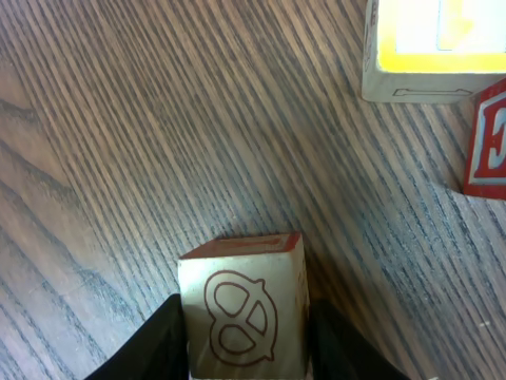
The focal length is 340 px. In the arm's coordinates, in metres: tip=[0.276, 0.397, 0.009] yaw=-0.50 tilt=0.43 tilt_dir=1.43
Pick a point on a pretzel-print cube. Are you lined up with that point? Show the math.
Pretzel-print cube: at (239, 306)
Where the gripper would land: (257, 314)
Error right in the picture ≈ -0.003 m
Error up in the picture ≈ 0.005 m
Picture right, in the arm's axes = (cos(yaw), sin(yaw)) = (cos(-0.50), sin(-0.50)) = (0.878, -0.479)
Picture up, in the arm's axes = (-sin(yaw), cos(yaw)) = (0.479, 0.878)
Move = error right × picture right + error up × picture up = -0.003 × (0.878, -0.479) + 0.005 × (0.479, 0.878) = (0.000, 0.006) m
Goal = tip + move = (0.276, 0.397) + (0.000, 0.006) = (0.276, 0.403) m
Length of the move = √(0.000² + 0.006²) = 0.006 m
Lined up (within 0.02 m)? 0.006 < 0.02, so yes
